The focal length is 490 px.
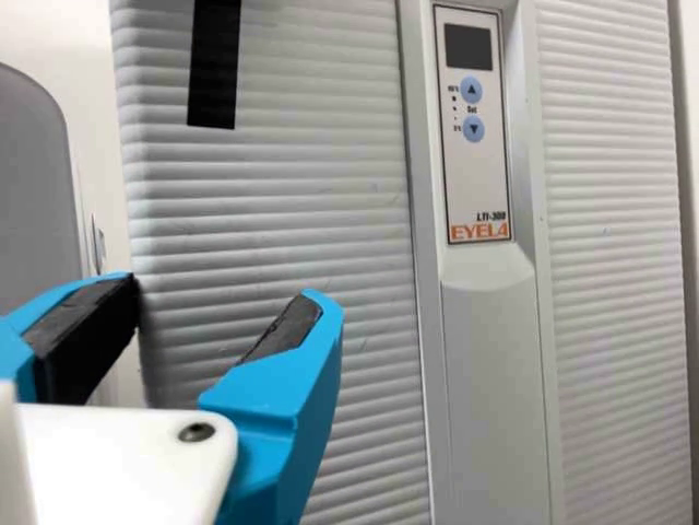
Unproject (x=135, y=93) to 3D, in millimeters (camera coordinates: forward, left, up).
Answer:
(176, 76, 60)

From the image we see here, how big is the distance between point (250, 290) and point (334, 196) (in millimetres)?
52

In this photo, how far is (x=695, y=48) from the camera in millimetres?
269

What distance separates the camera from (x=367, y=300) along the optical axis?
21.1 cm

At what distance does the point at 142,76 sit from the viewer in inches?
6.96

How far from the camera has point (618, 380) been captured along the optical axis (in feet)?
0.850

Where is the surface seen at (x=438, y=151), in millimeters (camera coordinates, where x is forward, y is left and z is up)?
(223, -40, 50)

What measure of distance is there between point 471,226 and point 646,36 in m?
0.149

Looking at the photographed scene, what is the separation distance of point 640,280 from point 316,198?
0.604 ft

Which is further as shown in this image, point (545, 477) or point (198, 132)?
point (545, 477)

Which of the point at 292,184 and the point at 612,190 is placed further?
the point at 612,190

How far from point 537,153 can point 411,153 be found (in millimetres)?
67

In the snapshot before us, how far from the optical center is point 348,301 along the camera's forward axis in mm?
208

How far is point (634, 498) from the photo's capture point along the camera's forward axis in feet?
0.866

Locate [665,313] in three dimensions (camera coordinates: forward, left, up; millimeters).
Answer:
(272, -174, -28)

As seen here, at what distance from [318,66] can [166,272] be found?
0.101 meters

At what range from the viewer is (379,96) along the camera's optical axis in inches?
8.28

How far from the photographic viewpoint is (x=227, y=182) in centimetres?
18.8

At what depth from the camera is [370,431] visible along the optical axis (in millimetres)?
214

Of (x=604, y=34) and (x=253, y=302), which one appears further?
(x=604, y=34)

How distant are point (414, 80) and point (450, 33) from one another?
3.1 cm
